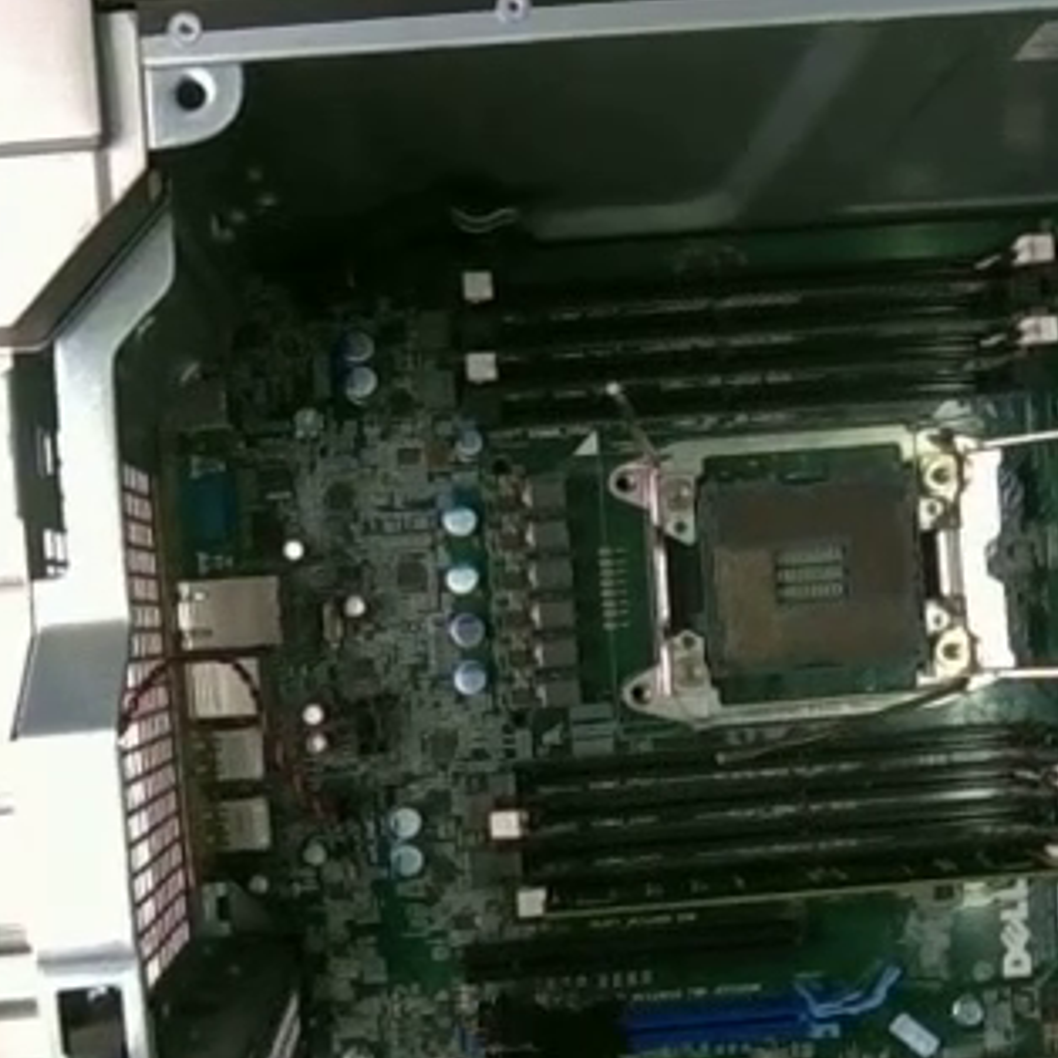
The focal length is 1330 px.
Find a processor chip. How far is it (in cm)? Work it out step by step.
Position in the image: (810, 561)
Edges: (705, 578), (917, 561)
Apparent span = √((917 − 705)² + (578 − 561)²) = 213 px
Actual span ≈ 5.6 cm
Depth = focal length × actual span ÷ apparent span = 1330 × 5.6 ÷ 213 = 35.0 cm
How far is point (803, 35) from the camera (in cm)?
21.6
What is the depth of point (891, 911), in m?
0.35
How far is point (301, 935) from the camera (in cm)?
35.2
